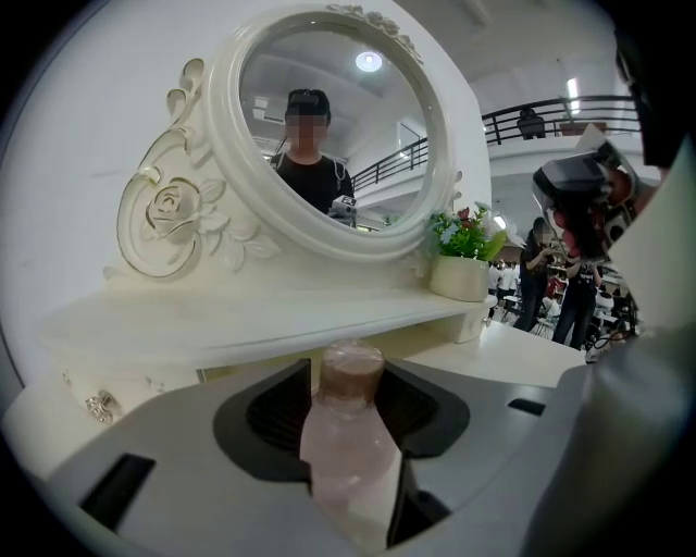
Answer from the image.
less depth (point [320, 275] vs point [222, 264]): point [222, 264]
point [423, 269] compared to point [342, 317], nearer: point [342, 317]
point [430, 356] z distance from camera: 0.246 meters
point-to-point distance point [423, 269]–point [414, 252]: 0.049 meters
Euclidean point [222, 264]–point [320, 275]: 0.130 meters
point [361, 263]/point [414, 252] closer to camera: point [361, 263]
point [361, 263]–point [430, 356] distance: 0.197 meters
